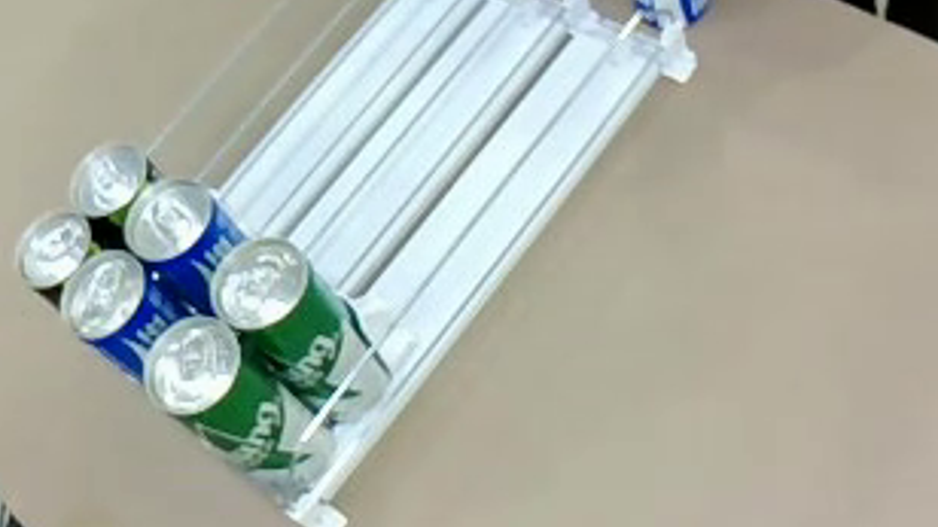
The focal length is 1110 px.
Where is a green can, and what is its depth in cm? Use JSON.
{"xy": [202, 382], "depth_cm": 52.6}
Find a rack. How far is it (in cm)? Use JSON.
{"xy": [418, 138], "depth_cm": 72.9}
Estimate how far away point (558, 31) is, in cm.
73.4
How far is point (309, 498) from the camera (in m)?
0.62
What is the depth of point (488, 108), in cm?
72.3
